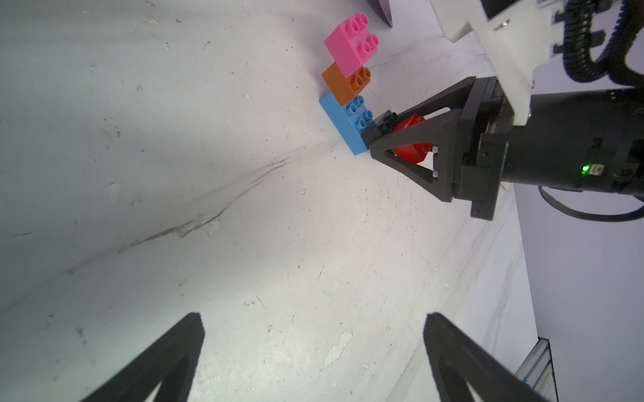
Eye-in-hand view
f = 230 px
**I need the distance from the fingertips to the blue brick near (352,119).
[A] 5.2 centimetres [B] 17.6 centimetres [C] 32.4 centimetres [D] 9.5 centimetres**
[B] 17.6 centimetres

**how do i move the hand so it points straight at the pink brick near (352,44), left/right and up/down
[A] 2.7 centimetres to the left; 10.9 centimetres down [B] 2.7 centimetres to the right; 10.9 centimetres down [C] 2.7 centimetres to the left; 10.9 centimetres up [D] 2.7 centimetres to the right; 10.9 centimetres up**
[D] 2.7 centimetres to the right; 10.9 centimetres up

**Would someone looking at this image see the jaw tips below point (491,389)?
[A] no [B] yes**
[A] no

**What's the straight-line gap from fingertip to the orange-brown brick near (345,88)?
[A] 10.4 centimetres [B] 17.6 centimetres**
[B] 17.6 centimetres

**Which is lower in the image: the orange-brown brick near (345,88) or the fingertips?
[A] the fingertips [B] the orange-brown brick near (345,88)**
[A] the fingertips

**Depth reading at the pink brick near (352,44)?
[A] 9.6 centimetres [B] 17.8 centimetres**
[B] 17.8 centimetres

